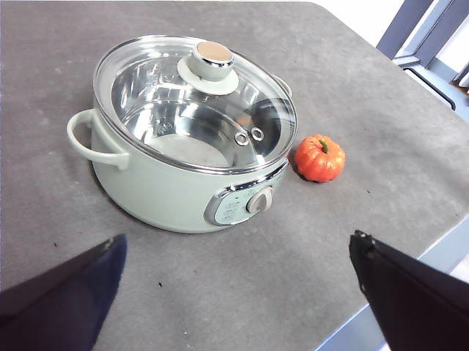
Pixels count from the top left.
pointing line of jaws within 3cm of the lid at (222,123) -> No.
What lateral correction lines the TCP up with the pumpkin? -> Right by 12.7cm.
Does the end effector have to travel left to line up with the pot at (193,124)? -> Yes.
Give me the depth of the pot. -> About 52.1cm.
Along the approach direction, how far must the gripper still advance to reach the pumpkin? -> About 38.9cm.
